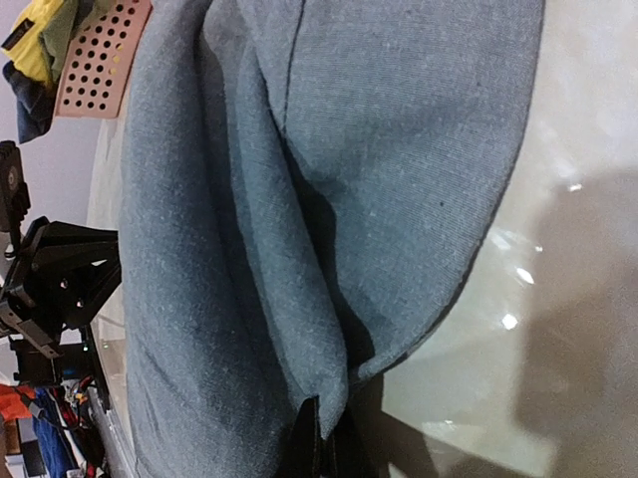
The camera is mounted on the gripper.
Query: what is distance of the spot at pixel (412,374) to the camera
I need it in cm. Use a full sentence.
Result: The distance between the lens and the spot at pixel (412,374) is 7.9 cm.
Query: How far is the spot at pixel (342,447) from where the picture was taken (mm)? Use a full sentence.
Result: In camera coordinates, the spot at pixel (342,447) has a depth of 67 mm.
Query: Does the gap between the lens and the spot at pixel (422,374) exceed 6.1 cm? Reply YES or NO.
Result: YES
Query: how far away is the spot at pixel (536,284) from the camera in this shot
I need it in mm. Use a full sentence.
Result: Seen from the camera, the spot at pixel (536,284) lies at a depth of 59 mm.
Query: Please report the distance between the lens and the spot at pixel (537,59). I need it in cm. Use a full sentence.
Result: The spot at pixel (537,59) sits 5.7 cm from the camera.
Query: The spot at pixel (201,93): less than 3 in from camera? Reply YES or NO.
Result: NO
